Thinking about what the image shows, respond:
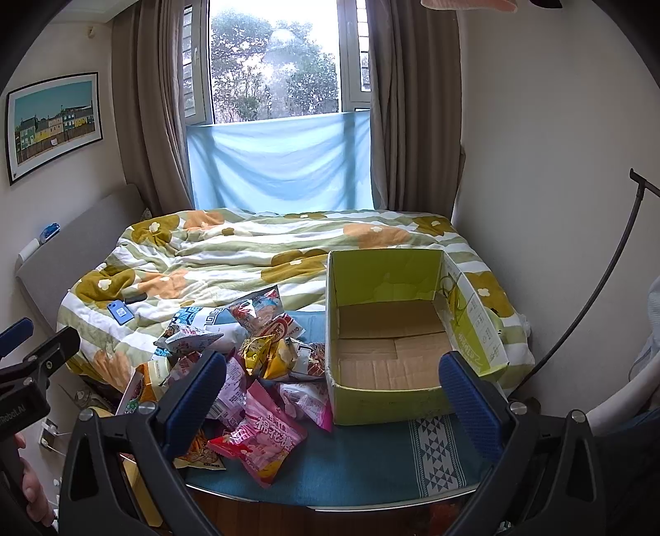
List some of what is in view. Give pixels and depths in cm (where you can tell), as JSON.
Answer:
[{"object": "wall", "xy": [557, 186]}, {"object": "pink bag", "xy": [260, 445], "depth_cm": 24.1}, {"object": "empty green cardboard box", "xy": [392, 342], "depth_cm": 43.4}, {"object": "thin black stand", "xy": [598, 289]}]

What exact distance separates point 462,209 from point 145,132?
1.960 meters

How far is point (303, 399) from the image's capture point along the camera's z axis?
0.310 m

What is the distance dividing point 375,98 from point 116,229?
1.586m

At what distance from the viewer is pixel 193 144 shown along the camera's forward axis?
128.3 centimetres

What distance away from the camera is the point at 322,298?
2.649ft

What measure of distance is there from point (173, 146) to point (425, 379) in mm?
1631

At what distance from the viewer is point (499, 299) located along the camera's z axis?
2.421 feet

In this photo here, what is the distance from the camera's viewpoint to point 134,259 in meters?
0.906

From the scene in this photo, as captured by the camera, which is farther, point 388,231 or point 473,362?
point 388,231

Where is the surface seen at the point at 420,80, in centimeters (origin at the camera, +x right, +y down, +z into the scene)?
(48.9, -109.5, 99.7)

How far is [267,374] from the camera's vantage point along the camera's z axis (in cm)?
33.6

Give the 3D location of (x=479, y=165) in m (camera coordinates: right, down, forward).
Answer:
(0.754, -0.587, 1.032)

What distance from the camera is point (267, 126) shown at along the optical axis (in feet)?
4.241

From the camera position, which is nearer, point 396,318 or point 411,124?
point 396,318

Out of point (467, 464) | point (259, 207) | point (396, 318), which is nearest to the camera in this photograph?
point (467, 464)

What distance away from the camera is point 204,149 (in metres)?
1.318

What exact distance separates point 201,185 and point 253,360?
1.542 metres
